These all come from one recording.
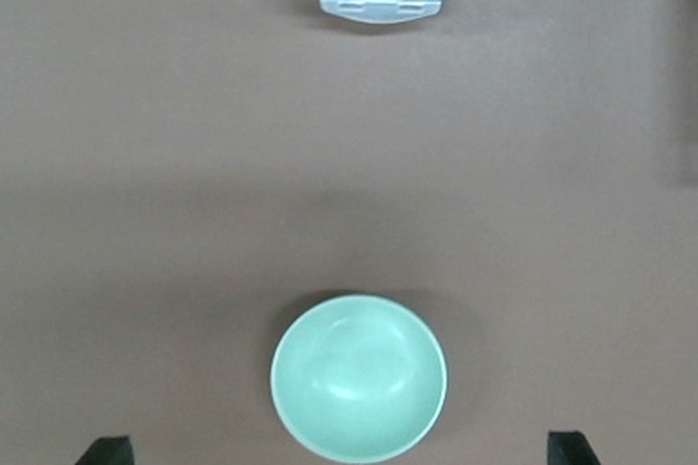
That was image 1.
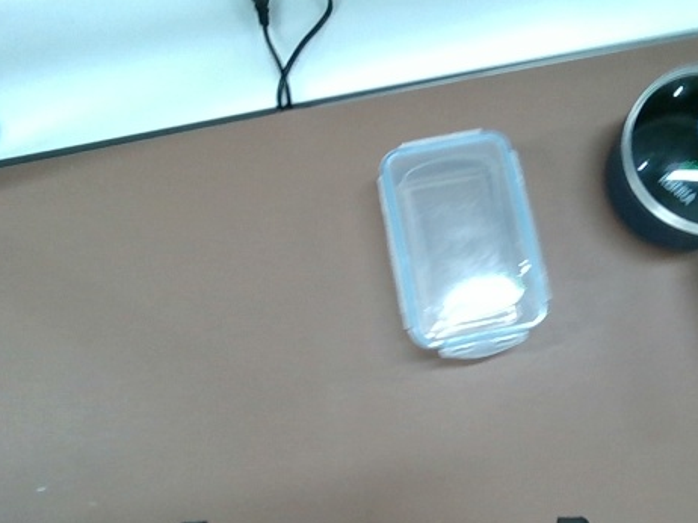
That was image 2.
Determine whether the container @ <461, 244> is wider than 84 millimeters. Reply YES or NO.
YES.
